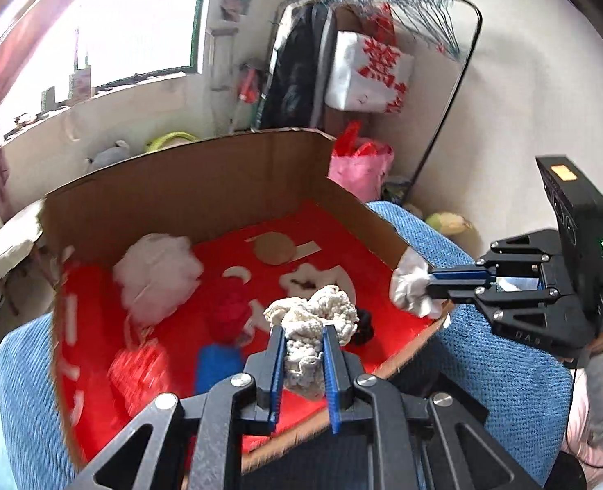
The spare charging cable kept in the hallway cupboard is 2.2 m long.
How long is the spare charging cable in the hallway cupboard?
The spare charging cable is 2.2 m long.
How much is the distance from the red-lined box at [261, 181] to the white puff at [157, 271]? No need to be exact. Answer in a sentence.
The direct distance between the red-lined box at [261, 181] and the white puff at [157, 271] works out to 7 inches.
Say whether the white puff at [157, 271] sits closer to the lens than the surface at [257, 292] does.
Yes
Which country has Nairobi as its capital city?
Kenya
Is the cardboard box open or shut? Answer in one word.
Open
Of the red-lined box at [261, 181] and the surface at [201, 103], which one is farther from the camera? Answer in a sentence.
Between the surface at [201, 103] and the red-lined box at [261, 181], the one lying at greater depth is the surface at [201, 103].
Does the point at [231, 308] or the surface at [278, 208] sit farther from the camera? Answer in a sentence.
As for the point at [231, 308] and the surface at [278, 208], the farther away is the surface at [278, 208].
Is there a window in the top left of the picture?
Yes, there is
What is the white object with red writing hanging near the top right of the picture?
A bag
